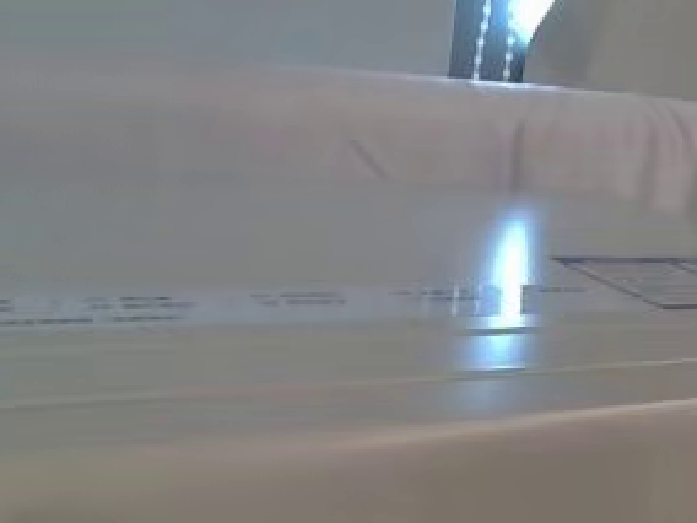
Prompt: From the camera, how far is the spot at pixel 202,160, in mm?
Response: 486 millimetres

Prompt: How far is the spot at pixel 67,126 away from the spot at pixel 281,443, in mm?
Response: 326 millimetres

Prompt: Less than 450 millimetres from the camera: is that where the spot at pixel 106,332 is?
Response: yes

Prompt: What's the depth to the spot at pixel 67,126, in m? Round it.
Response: 0.46 metres

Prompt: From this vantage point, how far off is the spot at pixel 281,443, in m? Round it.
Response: 0.17 metres

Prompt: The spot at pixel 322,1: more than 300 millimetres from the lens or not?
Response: yes

